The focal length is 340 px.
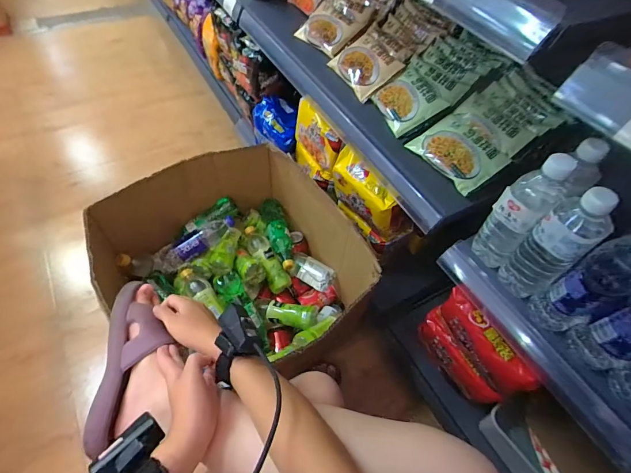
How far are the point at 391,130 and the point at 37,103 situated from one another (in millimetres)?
1696

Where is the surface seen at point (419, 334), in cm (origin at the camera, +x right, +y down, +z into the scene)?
(26.1, 24.4, 85.7)

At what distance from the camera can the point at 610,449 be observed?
0.471m

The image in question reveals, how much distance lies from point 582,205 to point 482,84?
0.452m

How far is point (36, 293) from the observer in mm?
1028

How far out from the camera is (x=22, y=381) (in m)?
0.876

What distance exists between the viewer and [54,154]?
4.522 feet

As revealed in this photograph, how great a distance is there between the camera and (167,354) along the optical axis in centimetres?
45.3

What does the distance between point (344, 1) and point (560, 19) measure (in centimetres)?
75.8

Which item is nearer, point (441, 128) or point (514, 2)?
point (514, 2)

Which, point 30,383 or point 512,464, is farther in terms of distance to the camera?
point 30,383

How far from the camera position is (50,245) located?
1.115m

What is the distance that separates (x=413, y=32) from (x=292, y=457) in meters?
0.960

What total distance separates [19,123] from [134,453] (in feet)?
5.641

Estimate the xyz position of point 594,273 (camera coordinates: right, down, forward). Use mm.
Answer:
(352, 46, 433)

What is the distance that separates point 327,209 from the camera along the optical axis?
0.866m

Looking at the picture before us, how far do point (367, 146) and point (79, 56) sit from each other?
177.2 cm

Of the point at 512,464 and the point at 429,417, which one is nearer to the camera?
the point at 512,464

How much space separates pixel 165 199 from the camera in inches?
34.92

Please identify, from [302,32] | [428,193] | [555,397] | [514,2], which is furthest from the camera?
[302,32]

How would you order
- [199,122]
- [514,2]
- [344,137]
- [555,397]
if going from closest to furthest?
[514,2] → [555,397] → [344,137] → [199,122]

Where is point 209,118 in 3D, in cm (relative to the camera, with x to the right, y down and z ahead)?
(-49.1, -54.7, 158.7)

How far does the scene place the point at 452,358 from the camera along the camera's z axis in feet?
2.437
